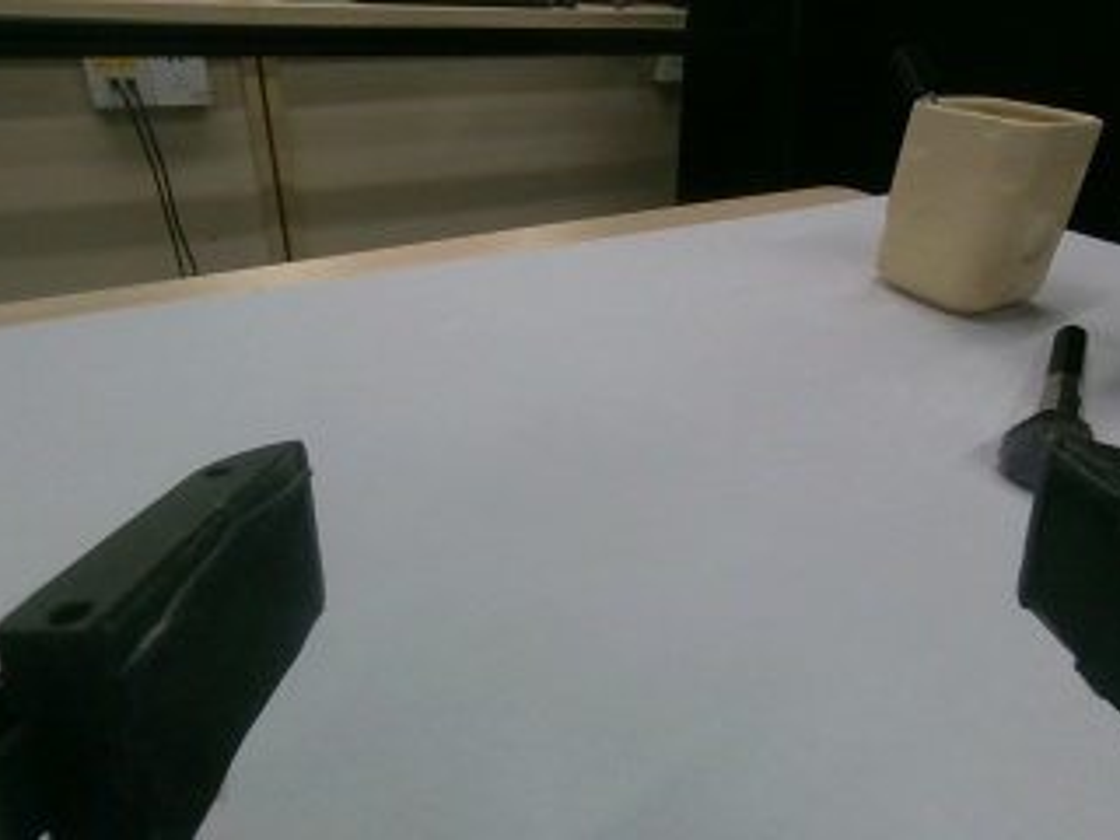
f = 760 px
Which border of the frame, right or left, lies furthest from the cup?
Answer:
left
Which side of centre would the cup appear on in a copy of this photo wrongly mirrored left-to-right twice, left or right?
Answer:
right
